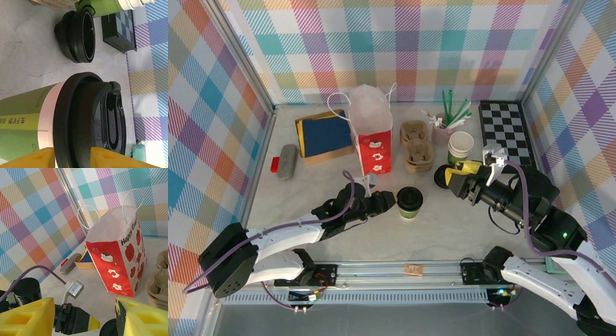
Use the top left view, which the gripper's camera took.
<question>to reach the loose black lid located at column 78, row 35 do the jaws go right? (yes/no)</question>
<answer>yes</answer>
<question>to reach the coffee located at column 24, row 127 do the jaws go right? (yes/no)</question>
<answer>no</answer>
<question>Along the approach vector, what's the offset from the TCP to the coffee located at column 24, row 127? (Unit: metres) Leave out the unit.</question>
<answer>0.034</answer>
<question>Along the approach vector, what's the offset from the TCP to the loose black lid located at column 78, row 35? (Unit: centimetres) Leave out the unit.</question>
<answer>20.9</answer>
